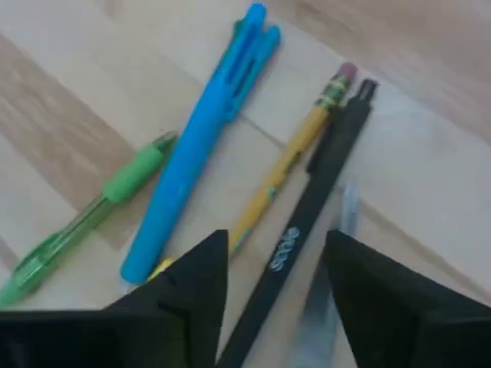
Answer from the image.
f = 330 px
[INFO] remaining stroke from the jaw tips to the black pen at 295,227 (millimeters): 25
